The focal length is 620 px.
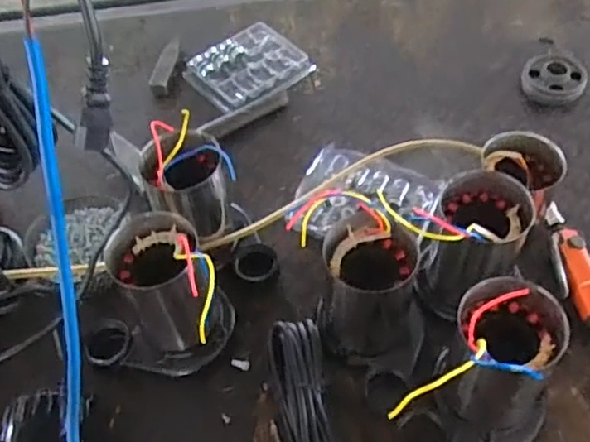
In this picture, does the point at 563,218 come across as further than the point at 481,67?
No

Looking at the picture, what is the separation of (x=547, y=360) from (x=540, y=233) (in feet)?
0.837

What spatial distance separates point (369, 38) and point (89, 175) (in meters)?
0.517

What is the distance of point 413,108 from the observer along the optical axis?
94.1 cm

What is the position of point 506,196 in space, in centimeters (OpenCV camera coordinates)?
(22.3, -2.6, 65.3)

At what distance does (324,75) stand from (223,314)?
18.25 inches

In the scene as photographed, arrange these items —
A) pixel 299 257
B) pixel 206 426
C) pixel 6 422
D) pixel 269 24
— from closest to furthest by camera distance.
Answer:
pixel 6 422, pixel 206 426, pixel 299 257, pixel 269 24

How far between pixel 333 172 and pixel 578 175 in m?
0.338

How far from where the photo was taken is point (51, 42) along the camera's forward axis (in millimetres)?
991

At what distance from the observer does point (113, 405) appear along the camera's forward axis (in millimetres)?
678

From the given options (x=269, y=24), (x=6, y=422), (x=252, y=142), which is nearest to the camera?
(x=6, y=422)

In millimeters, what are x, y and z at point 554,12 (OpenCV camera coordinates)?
(448, -359, 1066)

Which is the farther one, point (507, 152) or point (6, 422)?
point (507, 152)

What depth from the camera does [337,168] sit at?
33.38 inches

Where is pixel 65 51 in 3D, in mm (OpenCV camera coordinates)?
(-375, -276, 1009)

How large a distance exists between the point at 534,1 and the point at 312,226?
0.631 meters

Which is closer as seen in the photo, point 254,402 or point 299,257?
point 254,402

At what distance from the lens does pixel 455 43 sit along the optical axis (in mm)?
1030

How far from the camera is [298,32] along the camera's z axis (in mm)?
1069

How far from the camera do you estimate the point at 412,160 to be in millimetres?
893

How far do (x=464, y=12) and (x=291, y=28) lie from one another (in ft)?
1.002

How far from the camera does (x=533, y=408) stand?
0.618 meters

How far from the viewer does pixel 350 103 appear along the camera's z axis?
95.9cm
